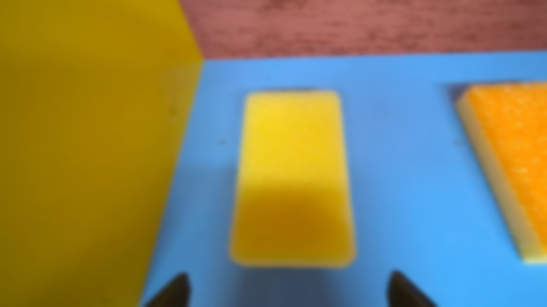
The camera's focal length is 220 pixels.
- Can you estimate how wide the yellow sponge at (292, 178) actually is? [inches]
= 2.7
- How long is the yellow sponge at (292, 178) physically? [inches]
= 4.4
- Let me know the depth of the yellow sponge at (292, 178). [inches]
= 5.4
